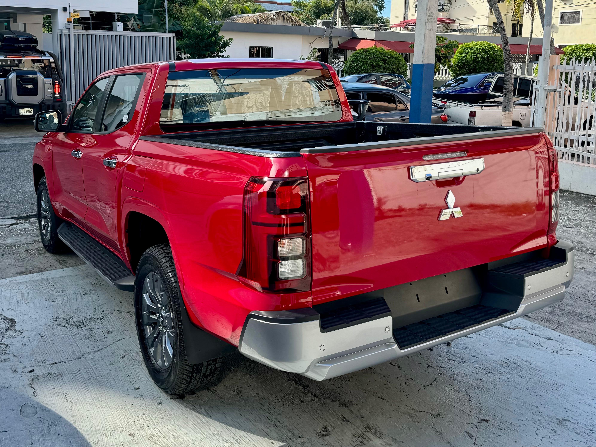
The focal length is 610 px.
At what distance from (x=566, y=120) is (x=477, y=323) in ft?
27.4

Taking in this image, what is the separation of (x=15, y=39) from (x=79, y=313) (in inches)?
552

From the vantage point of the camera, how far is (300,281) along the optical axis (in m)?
2.67

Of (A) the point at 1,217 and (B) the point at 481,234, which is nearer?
(B) the point at 481,234

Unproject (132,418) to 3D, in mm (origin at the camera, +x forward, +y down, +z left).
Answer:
(3327, 1057, 893)

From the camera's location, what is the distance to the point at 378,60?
3043cm

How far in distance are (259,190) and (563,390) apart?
2307 mm

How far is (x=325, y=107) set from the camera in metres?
4.73

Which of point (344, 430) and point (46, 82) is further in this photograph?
point (46, 82)

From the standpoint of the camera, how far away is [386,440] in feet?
10.3

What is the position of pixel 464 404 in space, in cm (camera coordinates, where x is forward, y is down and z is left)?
(350, 103, -95)

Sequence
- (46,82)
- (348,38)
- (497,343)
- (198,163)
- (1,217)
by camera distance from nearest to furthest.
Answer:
1. (198,163)
2. (497,343)
3. (1,217)
4. (46,82)
5. (348,38)

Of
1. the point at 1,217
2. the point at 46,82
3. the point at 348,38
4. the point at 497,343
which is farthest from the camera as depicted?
the point at 348,38

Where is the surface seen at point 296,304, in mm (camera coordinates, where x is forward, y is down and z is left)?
(2684, 354, 6)

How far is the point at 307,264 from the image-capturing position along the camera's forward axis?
8.74 feet

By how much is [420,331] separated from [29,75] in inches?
573

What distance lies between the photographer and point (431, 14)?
7912 mm

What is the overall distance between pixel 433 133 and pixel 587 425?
6.77 feet

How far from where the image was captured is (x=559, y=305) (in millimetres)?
4966

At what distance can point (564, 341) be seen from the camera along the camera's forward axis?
430cm

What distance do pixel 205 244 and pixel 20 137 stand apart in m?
13.5

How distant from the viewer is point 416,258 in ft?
9.83

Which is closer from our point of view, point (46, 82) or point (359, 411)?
point (359, 411)
